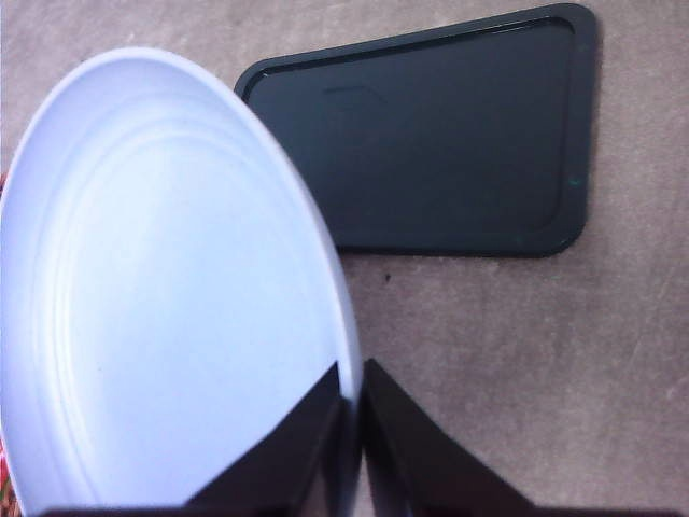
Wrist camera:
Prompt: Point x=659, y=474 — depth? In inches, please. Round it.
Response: 8 inches.

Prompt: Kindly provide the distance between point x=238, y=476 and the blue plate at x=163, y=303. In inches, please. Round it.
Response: 5 inches.

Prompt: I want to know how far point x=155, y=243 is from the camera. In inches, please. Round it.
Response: 7 inches.

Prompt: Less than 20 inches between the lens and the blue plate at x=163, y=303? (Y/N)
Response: Y.

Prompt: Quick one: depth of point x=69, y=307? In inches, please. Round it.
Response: 8 inches.

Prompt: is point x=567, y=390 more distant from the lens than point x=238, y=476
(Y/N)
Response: Y.

